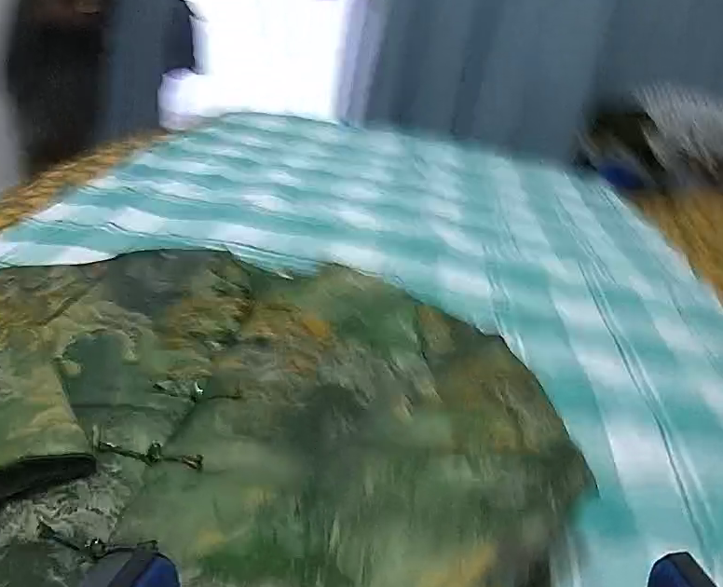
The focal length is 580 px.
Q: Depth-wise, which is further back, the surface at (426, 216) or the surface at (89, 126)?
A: surface at (89, 126)
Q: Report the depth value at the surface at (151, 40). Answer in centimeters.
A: 246.7
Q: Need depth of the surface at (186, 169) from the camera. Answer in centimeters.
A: 118.7
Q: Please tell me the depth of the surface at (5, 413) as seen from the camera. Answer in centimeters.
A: 37.1
